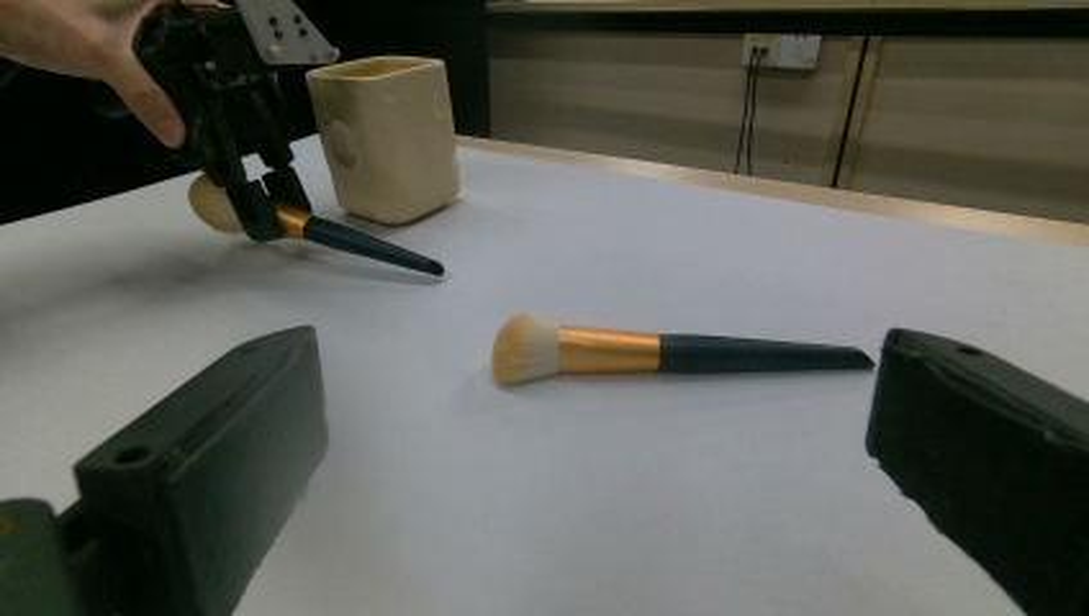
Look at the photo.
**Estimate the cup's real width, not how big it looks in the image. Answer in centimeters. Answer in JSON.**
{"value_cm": 9.4}

